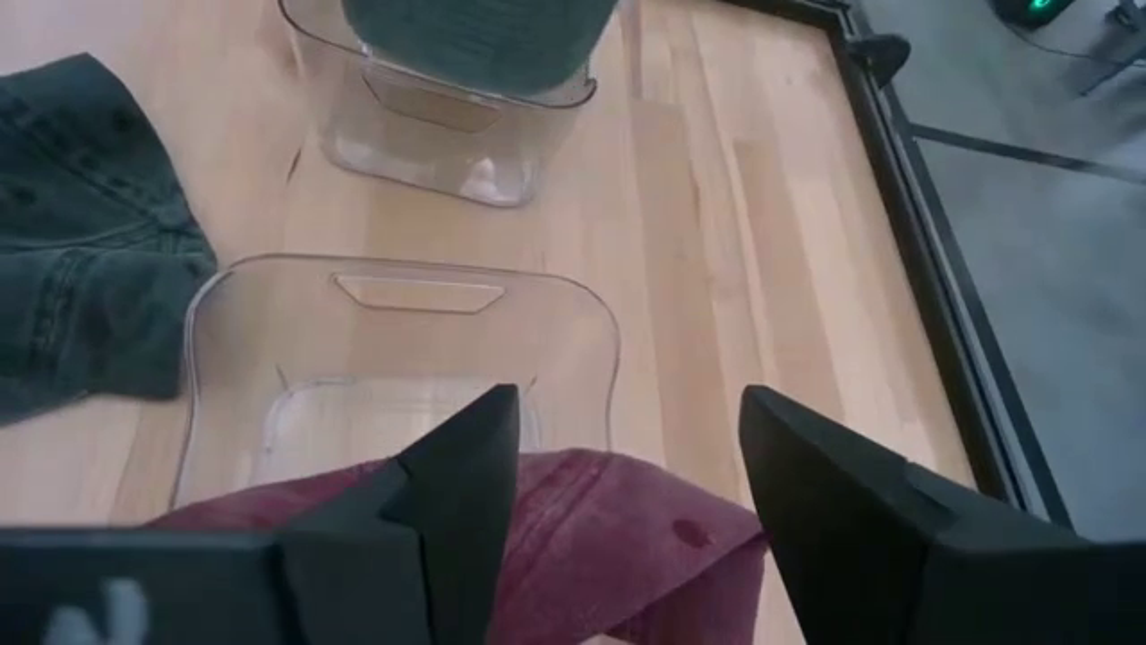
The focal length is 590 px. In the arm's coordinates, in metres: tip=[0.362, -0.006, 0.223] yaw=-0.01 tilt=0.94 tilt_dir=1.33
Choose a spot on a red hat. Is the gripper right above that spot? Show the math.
Red hat: at (591, 536)
Where the gripper would land: (561, 485)
Gap right in the image ≈ 0.006 m
Gap up in the image ≈ -0.013 m
Image right, in the arm's axes = (cos(yaw), sin(yaw)) = (cos(-0.01), sin(-0.01)) = (1.000, -0.010)
Image up, in the arm's axes = (-sin(yaw), cos(yaw)) = (0.010, 1.000)
Move = gap right × image right + gap up × image up = 0.006 × (1.000, -0.010) + (-0.013) × (0.010, 1.000) = (0.006, -0.013) m
Goal = tip + move = (0.362, -0.006) + (0.006, -0.013) = (0.368, -0.019) m
Length of the move = √(0.006² + (-0.013)²) = 0.014 m
Lined up (within 0.02 m)? 0.014 < 0.02, so yes
